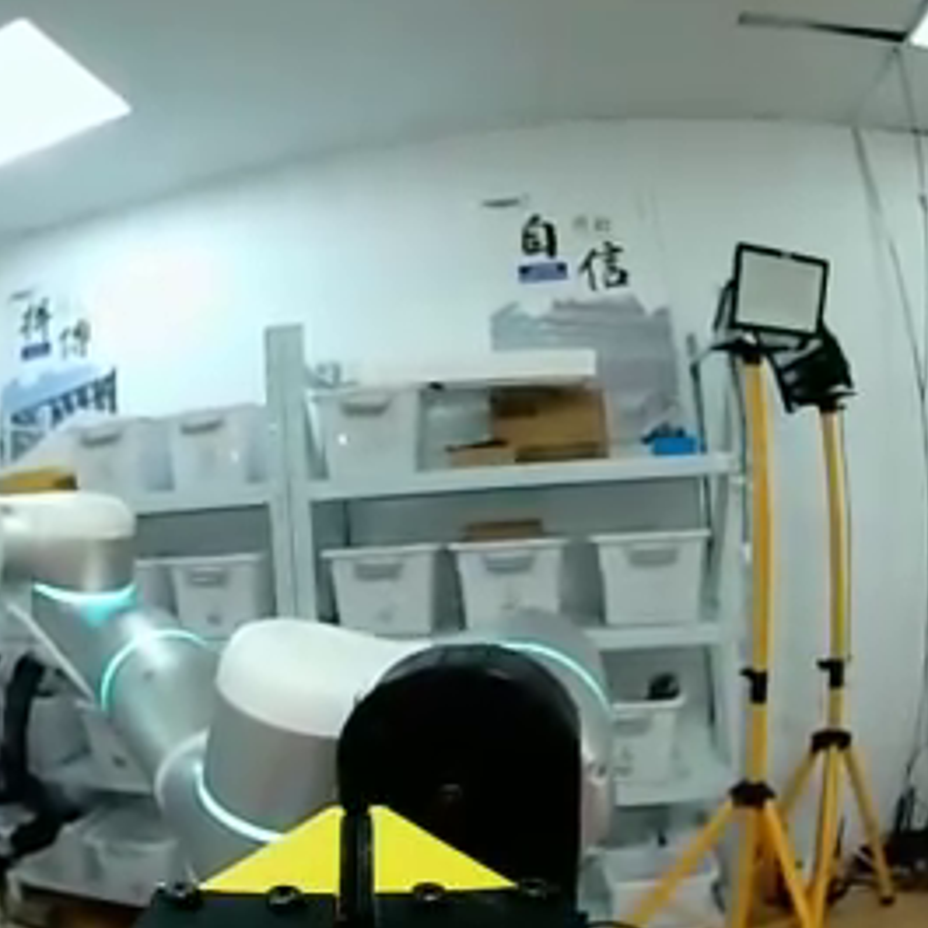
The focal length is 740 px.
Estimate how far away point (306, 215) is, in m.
2.451
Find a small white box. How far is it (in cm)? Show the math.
Location: (383, 586)
Endpoints: (334, 590), (435, 590)
Size in the image = 435 - 334 = 101 px
Real size ≈ 26.0 cm
Depth = focal length * real size / size in the image = 740 * 26.0 / 101 = 190.5 cm
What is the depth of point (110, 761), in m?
2.109
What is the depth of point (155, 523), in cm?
253.2
